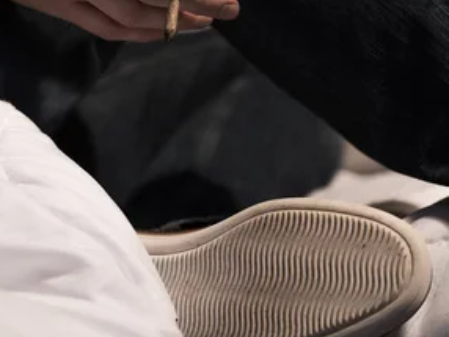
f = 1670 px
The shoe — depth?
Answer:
39.4 in
